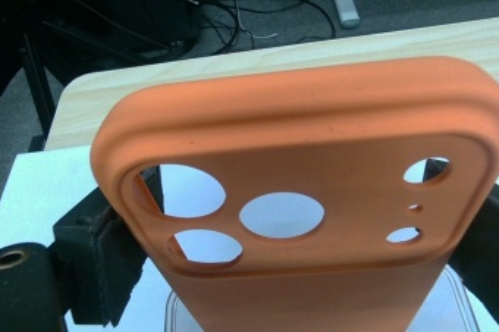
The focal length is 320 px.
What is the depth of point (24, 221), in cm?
21.6
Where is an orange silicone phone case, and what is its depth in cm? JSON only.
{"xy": [317, 132], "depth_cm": 5.0}
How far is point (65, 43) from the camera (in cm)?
102.8
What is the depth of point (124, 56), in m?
1.13
